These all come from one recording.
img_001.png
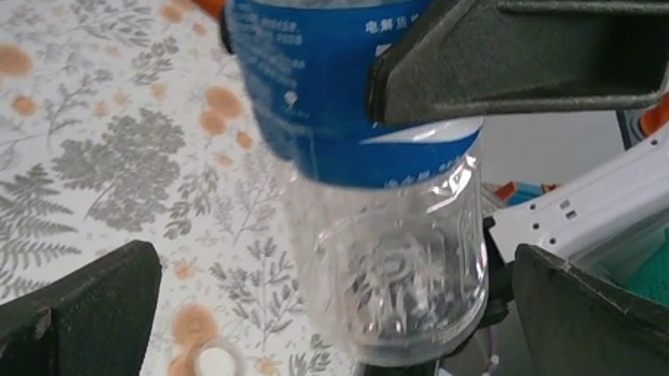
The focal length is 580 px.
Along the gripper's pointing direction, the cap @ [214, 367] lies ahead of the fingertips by 9.8cm.
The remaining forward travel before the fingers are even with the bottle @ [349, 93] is 1.2cm.
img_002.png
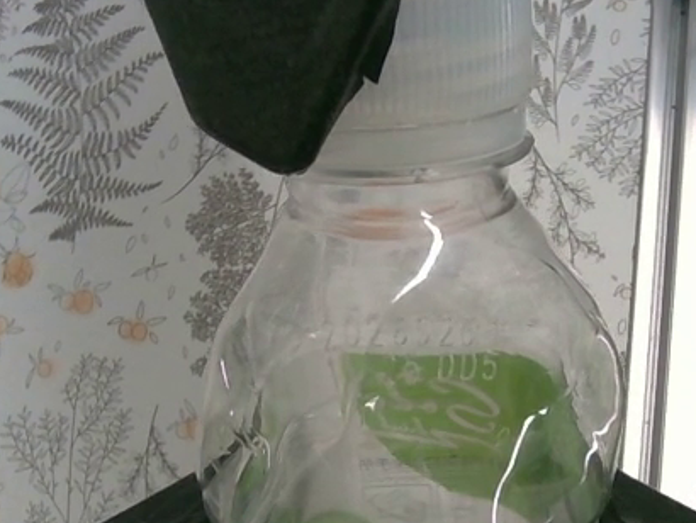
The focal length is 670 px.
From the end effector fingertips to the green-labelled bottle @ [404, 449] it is 7.4cm.
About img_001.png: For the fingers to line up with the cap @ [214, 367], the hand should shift 9.3cm to the left.
